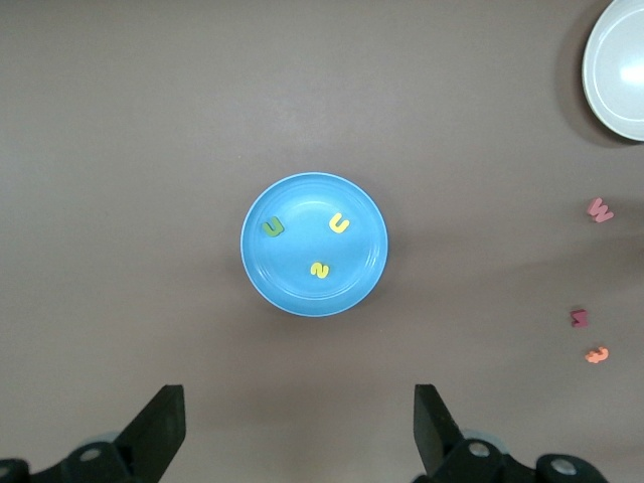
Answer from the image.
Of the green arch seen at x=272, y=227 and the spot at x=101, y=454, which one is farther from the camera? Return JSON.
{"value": "green arch seen at x=272, y=227"}
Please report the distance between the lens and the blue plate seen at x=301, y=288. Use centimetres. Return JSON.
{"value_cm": 55.1}
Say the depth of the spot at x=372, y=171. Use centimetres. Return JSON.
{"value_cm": 53.2}
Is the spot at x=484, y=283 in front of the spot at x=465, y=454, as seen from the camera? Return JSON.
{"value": false}
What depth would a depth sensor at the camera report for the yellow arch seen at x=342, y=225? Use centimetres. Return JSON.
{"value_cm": 53.4}
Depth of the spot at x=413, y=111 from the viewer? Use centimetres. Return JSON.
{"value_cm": 51.8}
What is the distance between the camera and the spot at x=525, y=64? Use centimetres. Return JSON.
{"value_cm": 51.1}
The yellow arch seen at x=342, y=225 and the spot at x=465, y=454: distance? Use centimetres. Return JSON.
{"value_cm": 44.0}
